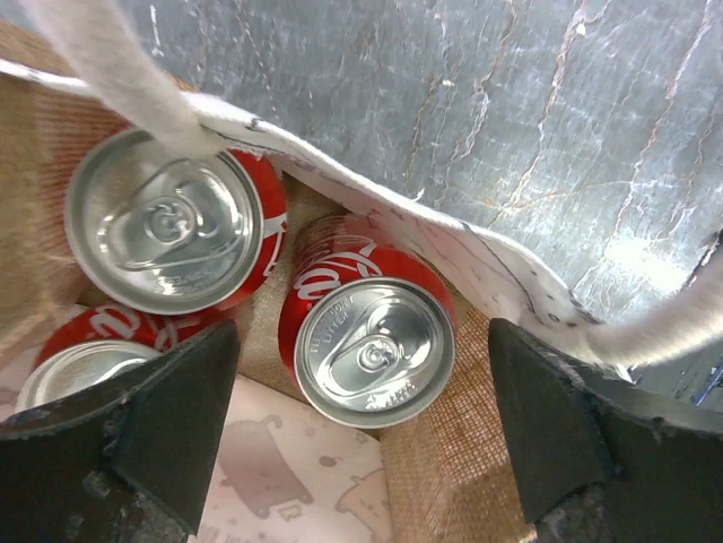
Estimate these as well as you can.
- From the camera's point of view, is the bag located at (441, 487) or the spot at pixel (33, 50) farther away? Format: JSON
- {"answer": "bag located at (441, 487)"}
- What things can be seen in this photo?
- red drink cans, a bag with rope handles, dark gripper fingers, a grey surface
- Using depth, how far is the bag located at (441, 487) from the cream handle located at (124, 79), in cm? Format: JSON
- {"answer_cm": 15.9}
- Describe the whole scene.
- Two dark gripper fingers reach down over an open bag that has three red drink cans inside. The bag has a tan woven lining, pale printed fabric and thick cream rope handles. It sits by a shiny grey surface with light, vein-like lines.
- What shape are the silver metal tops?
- They are round.
